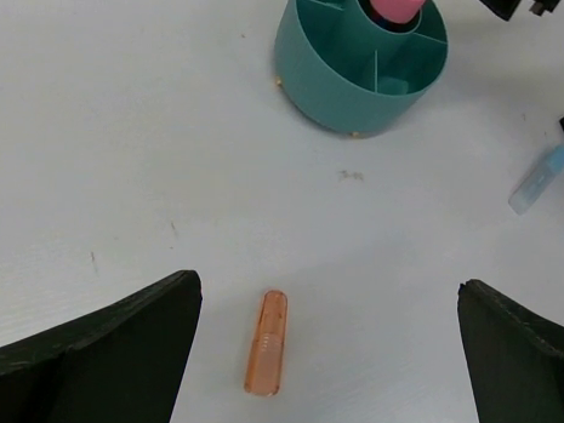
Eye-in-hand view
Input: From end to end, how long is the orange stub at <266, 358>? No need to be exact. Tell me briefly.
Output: Along its longest axis, the orange stub at <266, 358> measures 8 centimeters.
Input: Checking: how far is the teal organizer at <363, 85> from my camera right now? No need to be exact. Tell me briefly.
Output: The teal organizer at <363, 85> appears at a camera distance of 43 centimeters.
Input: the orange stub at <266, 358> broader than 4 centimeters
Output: No.
